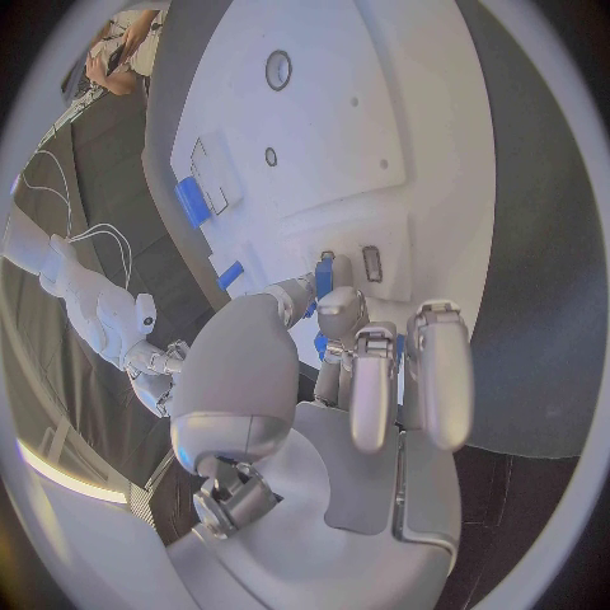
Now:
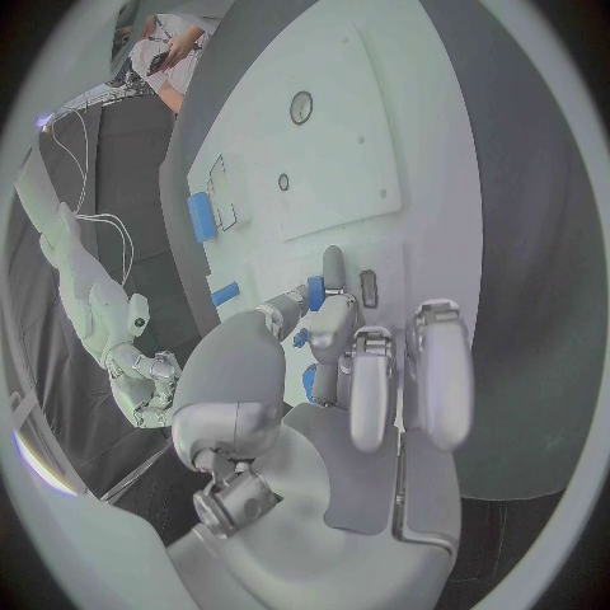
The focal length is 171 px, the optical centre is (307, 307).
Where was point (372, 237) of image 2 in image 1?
[374, 209]
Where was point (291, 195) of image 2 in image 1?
[281, 170]
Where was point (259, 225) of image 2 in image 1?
[253, 203]
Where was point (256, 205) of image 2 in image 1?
[245, 183]
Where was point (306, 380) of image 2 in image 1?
[318, 344]
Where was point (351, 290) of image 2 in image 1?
[354, 266]
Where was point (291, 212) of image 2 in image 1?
[284, 189]
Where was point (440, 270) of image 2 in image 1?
[448, 245]
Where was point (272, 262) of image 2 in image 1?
[271, 238]
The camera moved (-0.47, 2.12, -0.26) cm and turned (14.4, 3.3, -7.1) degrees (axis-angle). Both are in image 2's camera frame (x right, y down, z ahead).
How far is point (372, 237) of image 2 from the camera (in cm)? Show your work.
In image 1: (374, 209)
Lens distortion: too large to triangulate
Depth ≈ 11.3 cm
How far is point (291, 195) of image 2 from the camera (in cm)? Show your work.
In image 1: (281, 170)
Lens distortion: too large to triangulate
Depth ≈ 13.3 cm
